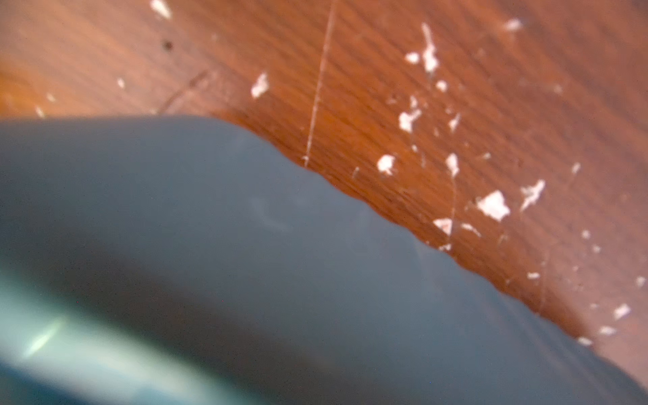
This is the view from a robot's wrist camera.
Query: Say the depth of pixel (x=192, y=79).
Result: 2.7 inches
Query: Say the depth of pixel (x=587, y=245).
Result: 2.8 inches
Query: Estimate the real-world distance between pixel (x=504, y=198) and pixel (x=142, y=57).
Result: 4.5 inches
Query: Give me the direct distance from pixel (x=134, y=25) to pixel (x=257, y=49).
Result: 1.4 inches
